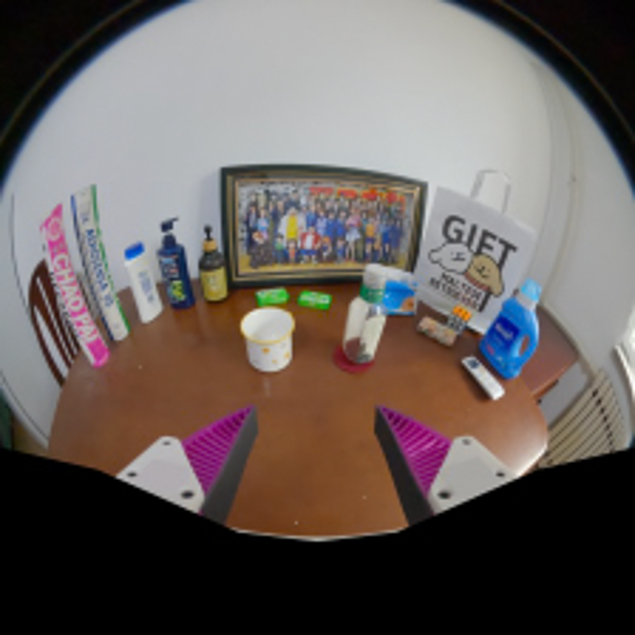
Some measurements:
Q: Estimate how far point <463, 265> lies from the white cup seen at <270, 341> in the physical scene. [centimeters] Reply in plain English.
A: From the white cup seen at <270, 341> to point <463, 265> it is 52.5 centimeters.
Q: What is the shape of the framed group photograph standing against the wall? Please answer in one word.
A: Rectangular
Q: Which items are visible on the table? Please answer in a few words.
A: Bottles, boxes, a cup, a framed photograph, a gift bag and a remote control
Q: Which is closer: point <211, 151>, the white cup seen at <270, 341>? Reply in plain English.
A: Looking at point <211, 151> and the white cup seen at <270, 341>, what sits nearer the lens is the white cup seen at <270, 341>.
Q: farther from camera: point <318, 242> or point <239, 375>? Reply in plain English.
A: Of point <318, 242> and point <239, 375>, the more remote from the camera is point <318, 242>.
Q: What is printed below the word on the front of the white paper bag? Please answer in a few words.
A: Two cartoon dogs and smaller lettering
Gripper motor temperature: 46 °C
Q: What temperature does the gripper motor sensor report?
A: The gripper motor sensor reports a temperature of 46 °C.
